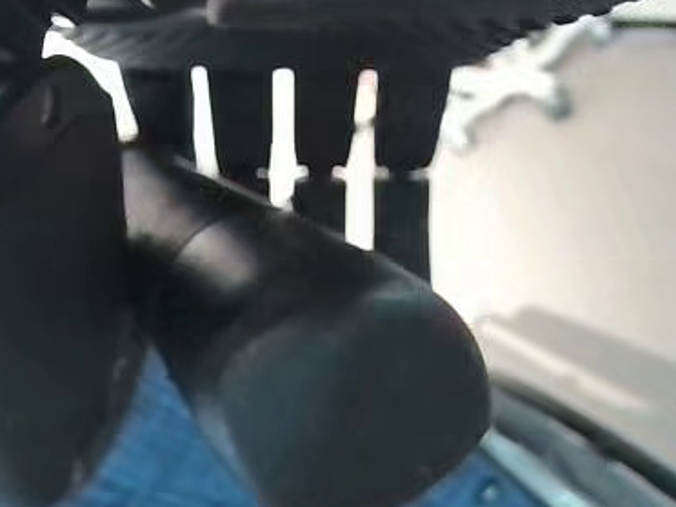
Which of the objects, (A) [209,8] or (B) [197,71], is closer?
(A) [209,8]

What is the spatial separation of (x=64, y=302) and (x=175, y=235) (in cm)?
1.8

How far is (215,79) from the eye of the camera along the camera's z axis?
10.1 cm

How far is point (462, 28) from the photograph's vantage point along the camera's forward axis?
73mm

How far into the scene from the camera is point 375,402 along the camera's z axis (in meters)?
0.063

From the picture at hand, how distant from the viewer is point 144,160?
0.097 m

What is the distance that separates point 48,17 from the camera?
6.0cm

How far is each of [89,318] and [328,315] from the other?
3.4cm

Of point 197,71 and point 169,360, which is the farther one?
point 197,71

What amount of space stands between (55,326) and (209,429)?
0.076 ft

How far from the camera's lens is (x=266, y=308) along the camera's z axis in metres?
0.060

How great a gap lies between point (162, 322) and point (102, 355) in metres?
0.012

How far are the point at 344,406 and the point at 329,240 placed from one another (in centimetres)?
2.1

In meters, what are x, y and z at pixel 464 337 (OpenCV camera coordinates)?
(0.015, 0.010, 0.068)

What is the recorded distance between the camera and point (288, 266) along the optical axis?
2.55 inches

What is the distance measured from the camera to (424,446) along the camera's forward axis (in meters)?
0.067

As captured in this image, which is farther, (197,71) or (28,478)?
(197,71)

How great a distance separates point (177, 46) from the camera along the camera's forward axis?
7.8cm

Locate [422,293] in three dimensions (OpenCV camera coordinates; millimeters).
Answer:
(9, 5, 65)

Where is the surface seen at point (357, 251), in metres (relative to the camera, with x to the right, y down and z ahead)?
(0.002, 0.000, 0.069)
